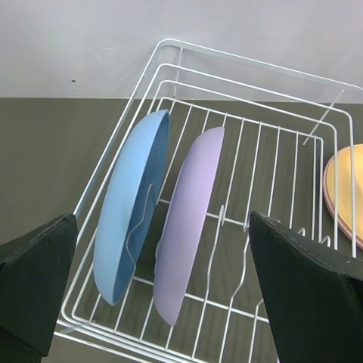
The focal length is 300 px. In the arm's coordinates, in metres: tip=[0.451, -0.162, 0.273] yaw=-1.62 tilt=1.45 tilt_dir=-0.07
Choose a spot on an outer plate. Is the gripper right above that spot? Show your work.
Outer plate: at (128, 203)
Where the gripper would land: (144, 307)
Offset right in the picture ≈ -0.019 m
Offset up in the picture ≈ 0.038 m
Picture right, in the arm's axes = (cos(yaw), sin(yaw)) = (cos(-1.62), sin(-1.62)) = (-0.049, -0.999)
Picture up, in the arm's axes = (-sin(yaw), cos(yaw)) = (0.999, -0.049)
Move = offset right * picture right + offset up * picture up = -0.019 * (-0.049, -0.999) + 0.038 * (0.999, -0.049) = (0.039, 0.017) m
Target = tip + move = (0.451, -0.162) + (0.039, 0.017) = (0.490, -0.145) m
Length of the move = sqrt(0.039^2 + 0.017^2) = 0.043 m
Lined up (within 0.02 m)? 0.043 >= 0.02, so no
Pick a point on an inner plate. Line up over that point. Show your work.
Inner plate: at (190, 220)
Where the gripper would land: (144, 307)
Offset right in the picture ≈ 0.027 m
Offset up in the picture ≈ 0.029 m
Picture right, in the arm's axes = (cos(yaw), sin(yaw)) = (cos(-1.62), sin(-1.62)) = (-0.049, -0.999)
Picture up, in the arm's axes = (-sin(yaw), cos(yaw)) = (0.999, -0.049)
Move = offset right * picture right + offset up * picture up = 0.027 * (-0.049, -0.999) + 0.029 * (0.999, -0.049) = (0.028, -0.028) m
Target = tip + move = (0.451, -0.162) + (0.028, -0.028) = (0.479, -0.190) m
Length of the move = sqrt(0.028^2 + (-0.028)^2) = 0.040 m
Already lined up (within 0.02 m)? 0.040 >= 0.02, so no
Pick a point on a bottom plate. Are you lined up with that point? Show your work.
Bottom plate: at (361, 200)
Where the gripper would land: (144, 307)
Offset right in the picture ≈ 0.320 m
Offset up in the picture ≈ 0.151 m
Picture right, in the arm's axes = (cos(yaw), sin(yaw)) = (cos(-1.62), sin(-1.62)) = (-0.049, -0.999)
Picture up, in the arm's axes = (-sin(yaw), cos(yaw)) = (0.999, -0.049)
Move = offset right * picture right + offset up * picture up = 0.320 * (-0.049, -0.999) + 0.151 * (0.999, -0.049) = (0.135, -0.327) m
Target = tip + move = (0.451, -0.162) + (0.135, -0.327) = (0.586, -0.489) m
Length of the move = sqrt(0.135^2 + (-0.327)^2) = 0.354 m
Lined up (within 0.02 m)? 0.354 >= 0.02, so no
